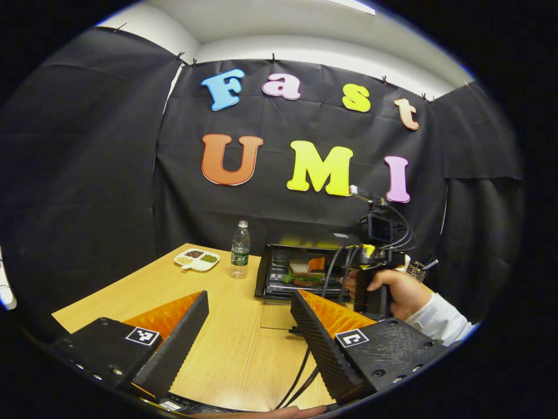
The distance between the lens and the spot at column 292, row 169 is 89.1cm.
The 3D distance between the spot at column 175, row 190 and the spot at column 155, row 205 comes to 14.6cm.
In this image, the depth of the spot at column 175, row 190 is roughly 83.6cm.
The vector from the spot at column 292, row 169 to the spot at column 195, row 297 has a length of 84.0cm.
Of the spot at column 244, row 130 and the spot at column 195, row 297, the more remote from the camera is the spot at column 244, row 130.
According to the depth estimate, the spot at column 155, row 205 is 81.4cm from the camera.
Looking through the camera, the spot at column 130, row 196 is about 65.9cm away.
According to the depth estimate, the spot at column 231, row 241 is 88.7cm from the camera.
